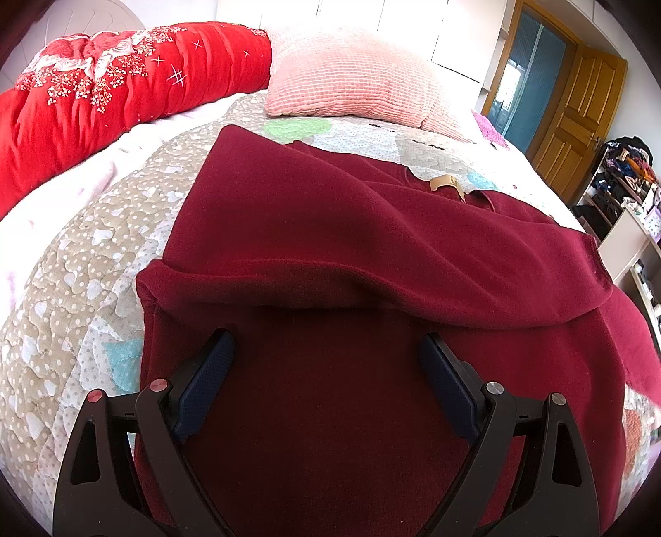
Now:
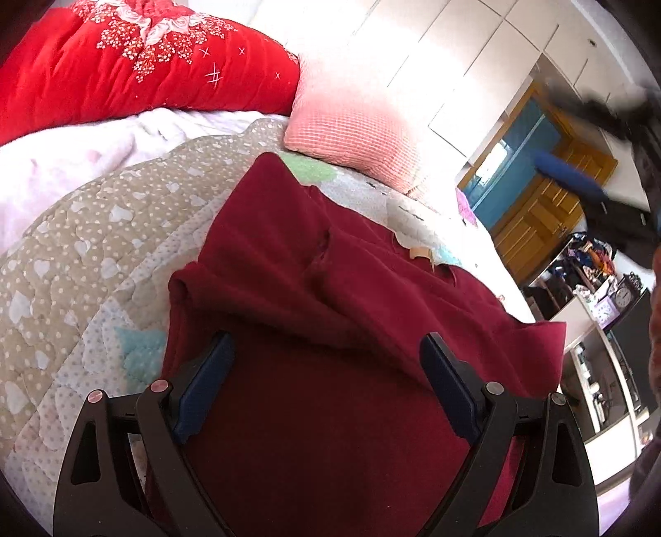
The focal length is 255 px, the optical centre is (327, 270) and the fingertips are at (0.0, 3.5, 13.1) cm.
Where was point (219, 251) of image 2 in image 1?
[183, 241]
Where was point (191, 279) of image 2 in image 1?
[153, 278]
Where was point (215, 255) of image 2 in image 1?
[179, 246]
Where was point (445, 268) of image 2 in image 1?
[477, 194]
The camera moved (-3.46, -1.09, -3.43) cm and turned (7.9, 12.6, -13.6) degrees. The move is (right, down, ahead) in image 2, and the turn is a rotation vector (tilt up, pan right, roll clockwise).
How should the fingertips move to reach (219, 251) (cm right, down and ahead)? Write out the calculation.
Same point in image 1: (183, 241)
Lens distortion: too large to triangulate
Depth: about 13.3 cm
Right of the camera: about -6.0 cm
Down from the camera: about -1.1 cm
From the fingertips = (right, down, depth) - fingertips = (-6.0, -1.1, 13.3) - (0.0, 3.5, 13.1) = (-6.0, -4.6, 0.2) cm
Between the fingers? no
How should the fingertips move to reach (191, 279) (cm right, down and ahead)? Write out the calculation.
Same point in image 1: (153, 278)
Lens distortion: too large to triangulate
Depth: about 11.3 cm
Right of the camera: about -6.7 cm
Down from the camera: about 0.4 cm
From the fingertips = (right, down, depth) - fingertips = (-6.7, 0.4, 11.3) - (0.0, 3.5, 13.1) = (-6.7, -3.1, -1.8) cm
Between the fingers? no
